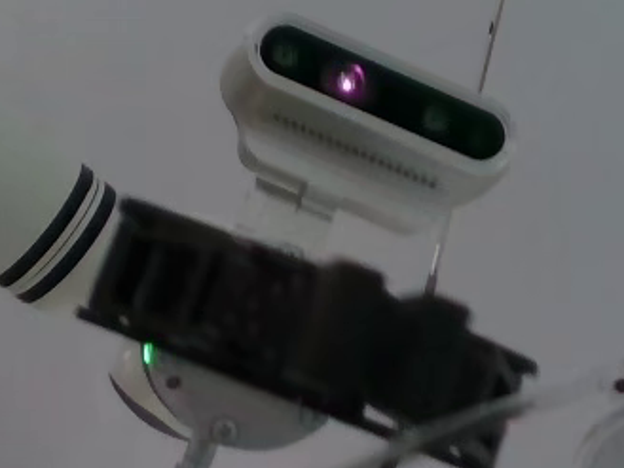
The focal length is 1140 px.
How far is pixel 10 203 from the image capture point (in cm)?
43.2

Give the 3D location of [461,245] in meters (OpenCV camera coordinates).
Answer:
(0.095, 0.007, 0.734)

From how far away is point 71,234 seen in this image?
0.441 metres

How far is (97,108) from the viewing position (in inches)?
27.98

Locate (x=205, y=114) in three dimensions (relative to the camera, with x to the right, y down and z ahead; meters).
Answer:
(-0.066, -0.075, 0.713)

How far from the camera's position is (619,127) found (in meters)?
0.712

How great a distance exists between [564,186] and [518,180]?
0.028m

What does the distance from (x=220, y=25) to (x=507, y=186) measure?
20.5 centimetres

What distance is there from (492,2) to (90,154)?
264mm

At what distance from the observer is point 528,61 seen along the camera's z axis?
0.703 meters

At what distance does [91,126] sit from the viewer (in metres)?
0.713

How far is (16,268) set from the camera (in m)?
0.440

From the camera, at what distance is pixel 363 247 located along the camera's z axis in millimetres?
735

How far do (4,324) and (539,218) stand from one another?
0.348m

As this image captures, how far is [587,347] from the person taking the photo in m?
0.747

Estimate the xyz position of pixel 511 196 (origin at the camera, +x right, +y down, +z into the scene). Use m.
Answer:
(0.125, -0.024, 0.725)
